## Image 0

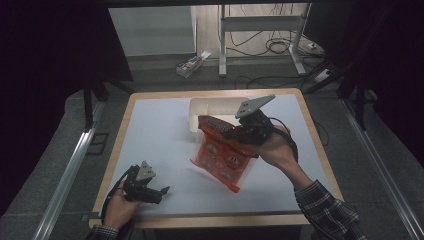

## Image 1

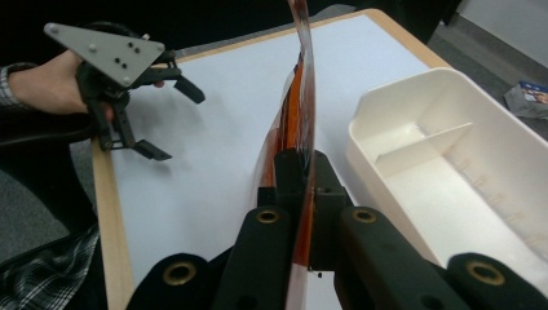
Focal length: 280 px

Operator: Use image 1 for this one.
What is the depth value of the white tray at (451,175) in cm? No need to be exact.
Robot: 34
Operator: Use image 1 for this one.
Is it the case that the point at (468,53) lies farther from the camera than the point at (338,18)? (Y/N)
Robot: Y
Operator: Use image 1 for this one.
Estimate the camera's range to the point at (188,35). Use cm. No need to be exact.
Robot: 117
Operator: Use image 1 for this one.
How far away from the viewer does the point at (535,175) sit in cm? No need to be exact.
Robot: 28
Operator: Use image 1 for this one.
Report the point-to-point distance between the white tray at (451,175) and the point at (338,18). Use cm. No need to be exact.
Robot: 37
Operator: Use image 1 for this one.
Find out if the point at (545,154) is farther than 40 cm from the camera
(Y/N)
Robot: N
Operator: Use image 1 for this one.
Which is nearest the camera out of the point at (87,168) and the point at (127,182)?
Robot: point at (127,182)
